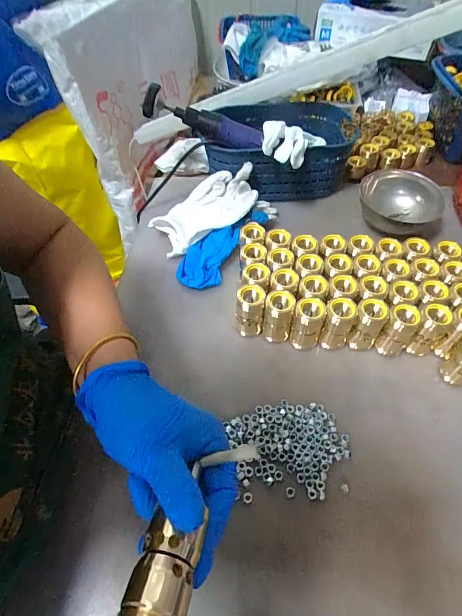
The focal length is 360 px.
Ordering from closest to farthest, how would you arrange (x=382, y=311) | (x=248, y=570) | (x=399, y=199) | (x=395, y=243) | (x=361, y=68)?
1. (x=248, y=570)
2. (x=382, y=311)
3. (x=395, y=243)
4. (x=399, y=199)
5. (x=361, y=68)

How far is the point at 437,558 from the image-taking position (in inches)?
11.66

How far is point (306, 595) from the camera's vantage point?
28.4 centimetres

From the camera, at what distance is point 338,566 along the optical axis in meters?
0.295

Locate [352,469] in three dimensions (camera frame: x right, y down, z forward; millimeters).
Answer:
(113, 150, 341)

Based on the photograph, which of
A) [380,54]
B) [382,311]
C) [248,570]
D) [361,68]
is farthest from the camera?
[361,68]

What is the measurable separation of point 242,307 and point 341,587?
25.0 centimetres

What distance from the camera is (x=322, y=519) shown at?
0.316 metres

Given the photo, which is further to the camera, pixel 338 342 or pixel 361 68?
pixel 361 68

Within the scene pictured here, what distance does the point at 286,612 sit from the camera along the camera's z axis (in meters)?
0.281

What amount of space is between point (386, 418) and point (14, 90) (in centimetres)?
83.7

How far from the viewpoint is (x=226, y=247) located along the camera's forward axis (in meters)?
0.469

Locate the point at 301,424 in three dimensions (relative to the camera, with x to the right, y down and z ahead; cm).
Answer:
(6.9, 11.4, 35.9)

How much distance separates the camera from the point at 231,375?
0.439 m

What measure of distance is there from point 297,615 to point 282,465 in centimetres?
10.6

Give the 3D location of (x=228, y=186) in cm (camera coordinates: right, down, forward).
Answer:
(-0.4, -17.6, 52.4)

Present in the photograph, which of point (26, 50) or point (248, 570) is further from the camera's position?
point (26, 50)

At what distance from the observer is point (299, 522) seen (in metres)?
0.313

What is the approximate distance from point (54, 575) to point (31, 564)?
22 millimetres

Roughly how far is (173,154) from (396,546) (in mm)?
618

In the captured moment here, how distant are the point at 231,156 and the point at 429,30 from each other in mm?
301

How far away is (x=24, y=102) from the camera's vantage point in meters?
0.708
